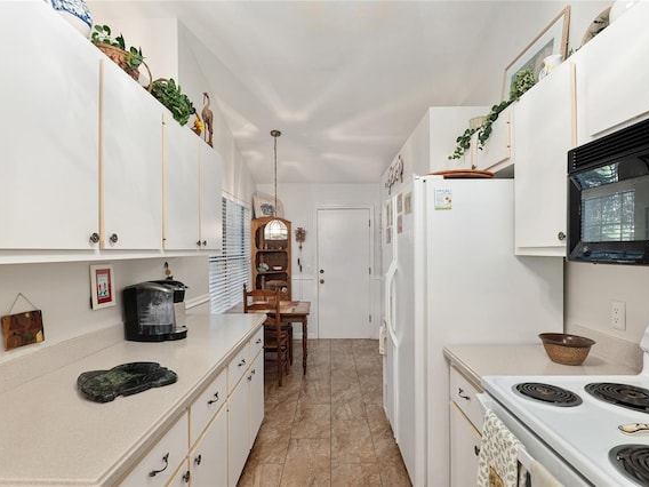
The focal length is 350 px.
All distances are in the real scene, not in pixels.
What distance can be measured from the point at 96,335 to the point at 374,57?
8.92 ft

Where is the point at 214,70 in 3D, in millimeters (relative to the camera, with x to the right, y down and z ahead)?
(-959, -1507, 3012)

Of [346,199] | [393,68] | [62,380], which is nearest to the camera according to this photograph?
[62,380]

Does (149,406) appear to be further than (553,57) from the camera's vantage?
No

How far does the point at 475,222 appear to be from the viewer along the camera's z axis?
1.81 m

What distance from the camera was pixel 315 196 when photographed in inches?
217

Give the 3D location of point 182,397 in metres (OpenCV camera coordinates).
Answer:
(-0.47, 0.51, 1.14)

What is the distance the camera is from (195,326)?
223cm

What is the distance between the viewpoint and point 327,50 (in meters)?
2.77

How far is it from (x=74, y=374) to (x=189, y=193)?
3.65ft

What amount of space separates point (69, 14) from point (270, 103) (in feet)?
7.86

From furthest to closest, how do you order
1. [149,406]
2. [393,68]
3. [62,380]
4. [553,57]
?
[393,68], [553,57], [62,380], [149,406]

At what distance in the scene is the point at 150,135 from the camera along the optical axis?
162 centimetres

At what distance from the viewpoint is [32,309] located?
1300 millimetres

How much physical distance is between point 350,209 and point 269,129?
1.99m

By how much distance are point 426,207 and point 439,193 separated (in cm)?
10

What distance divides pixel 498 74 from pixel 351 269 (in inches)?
138

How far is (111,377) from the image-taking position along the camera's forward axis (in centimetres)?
124

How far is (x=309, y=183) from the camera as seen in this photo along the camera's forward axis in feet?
18.0

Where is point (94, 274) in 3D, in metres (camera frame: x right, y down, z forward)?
(-1.10, 0.15, 1.66)

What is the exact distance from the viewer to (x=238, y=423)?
6.44 feet

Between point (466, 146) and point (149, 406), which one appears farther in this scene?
point (466, 146)

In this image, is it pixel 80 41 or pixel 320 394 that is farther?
pixel 320 394
